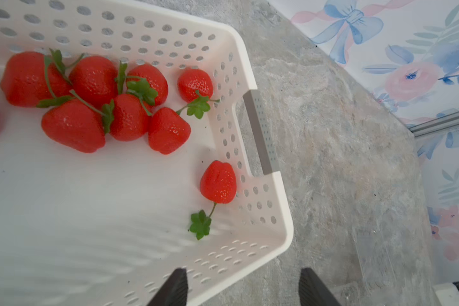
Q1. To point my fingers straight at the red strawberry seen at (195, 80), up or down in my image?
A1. up

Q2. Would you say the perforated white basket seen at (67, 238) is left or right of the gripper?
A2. left

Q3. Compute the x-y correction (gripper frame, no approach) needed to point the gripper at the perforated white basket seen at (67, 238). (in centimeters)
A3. left by 14 cm; down by 5 cm

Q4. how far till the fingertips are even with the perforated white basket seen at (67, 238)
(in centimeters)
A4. 6 cm

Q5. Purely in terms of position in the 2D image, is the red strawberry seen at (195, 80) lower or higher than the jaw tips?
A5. higher

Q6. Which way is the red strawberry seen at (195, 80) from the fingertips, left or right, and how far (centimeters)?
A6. left by 5 cm

